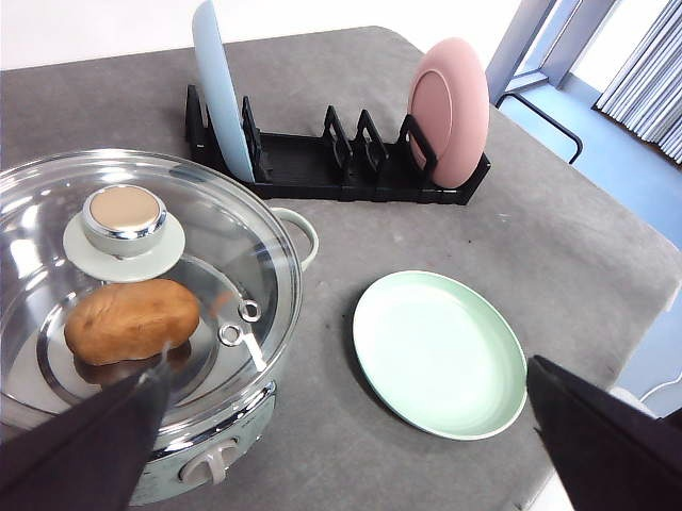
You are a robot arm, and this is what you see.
Less than 200 millimetres between the lens and the surface at (274, 252)? Nope.
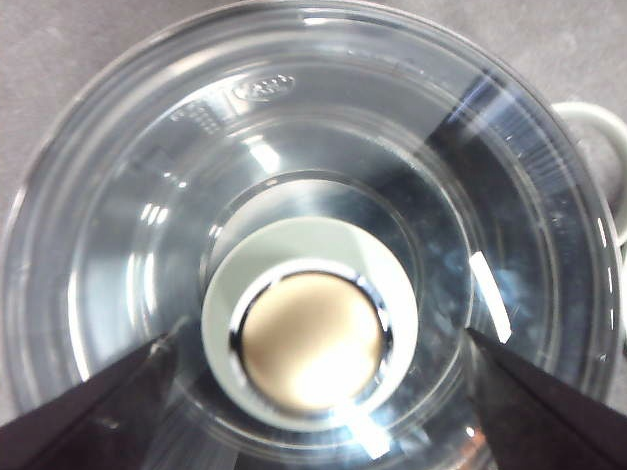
Less than 84 millimetres between the lens and the surface at (604, 306)? Nope.
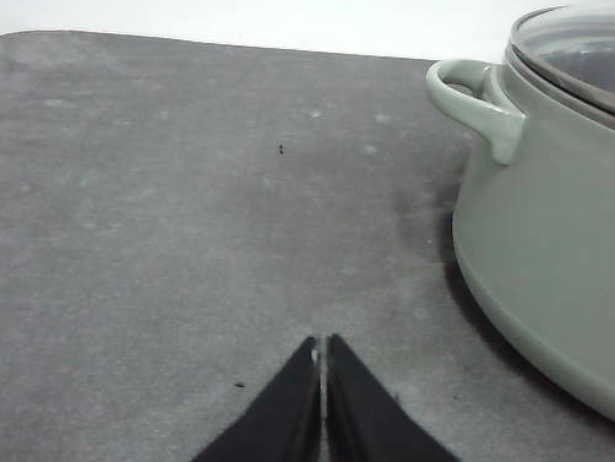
Less than 520 millimetres between the lens and the surface at (545, 382)? Yep.
